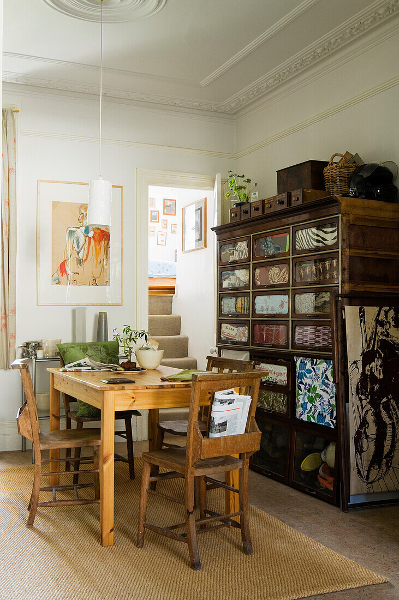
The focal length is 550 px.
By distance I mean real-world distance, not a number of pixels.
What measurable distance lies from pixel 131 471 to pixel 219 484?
1.28m

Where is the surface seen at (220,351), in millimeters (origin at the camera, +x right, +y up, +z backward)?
(190, -457, -4922)

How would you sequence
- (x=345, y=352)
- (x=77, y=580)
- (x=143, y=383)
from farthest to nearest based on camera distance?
(x=345, y=352)
(x=143, y=383)
(x=77, y=580)

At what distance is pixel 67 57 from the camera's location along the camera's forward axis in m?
4.61

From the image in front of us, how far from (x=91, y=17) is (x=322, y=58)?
182 cm

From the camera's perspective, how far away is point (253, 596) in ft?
7.59

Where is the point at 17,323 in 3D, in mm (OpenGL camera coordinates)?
(-1644, -214, -4961)

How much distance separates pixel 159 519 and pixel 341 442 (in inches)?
47.4

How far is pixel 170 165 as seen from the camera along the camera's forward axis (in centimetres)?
560

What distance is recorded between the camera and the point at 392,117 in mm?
3766

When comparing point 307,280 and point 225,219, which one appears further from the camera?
point 225,219

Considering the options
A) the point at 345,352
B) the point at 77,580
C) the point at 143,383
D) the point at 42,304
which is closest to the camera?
the point at 77,580

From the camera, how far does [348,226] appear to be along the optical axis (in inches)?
140

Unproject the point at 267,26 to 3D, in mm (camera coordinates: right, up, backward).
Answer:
(500, 2023, -4066)

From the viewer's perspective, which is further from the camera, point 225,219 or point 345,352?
point 225,219

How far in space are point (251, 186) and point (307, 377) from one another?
2438mm

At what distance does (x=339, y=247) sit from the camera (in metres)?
3.54

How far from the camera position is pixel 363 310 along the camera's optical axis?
3543mm

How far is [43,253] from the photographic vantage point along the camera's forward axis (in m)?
5.07

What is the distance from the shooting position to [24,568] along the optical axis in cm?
257

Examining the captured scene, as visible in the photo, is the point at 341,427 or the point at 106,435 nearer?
the point at 106,435

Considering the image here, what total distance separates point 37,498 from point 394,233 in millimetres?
2805

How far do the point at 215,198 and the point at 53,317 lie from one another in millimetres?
2020
